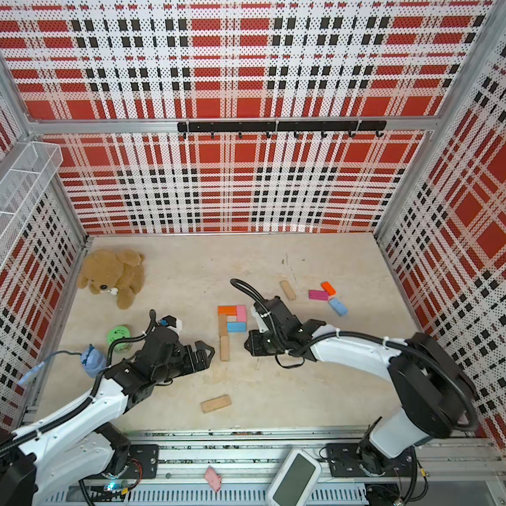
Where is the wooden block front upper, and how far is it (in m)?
(225, 340), 0.949 m
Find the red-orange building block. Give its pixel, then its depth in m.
(326, 285), 1.075 m
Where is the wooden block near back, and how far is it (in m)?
(290, 293), 1.056 m
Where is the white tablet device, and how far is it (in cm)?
(299, 474), 69.1 cm
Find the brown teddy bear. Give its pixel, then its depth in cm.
(121, 274), 95.7 cm
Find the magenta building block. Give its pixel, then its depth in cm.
(312, 293), 105.8 cm
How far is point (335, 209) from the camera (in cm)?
119.6
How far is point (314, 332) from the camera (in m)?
0.64
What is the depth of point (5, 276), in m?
0.84
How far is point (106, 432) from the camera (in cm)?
66.1
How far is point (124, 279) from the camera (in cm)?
99.1
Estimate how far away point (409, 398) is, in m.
0.46
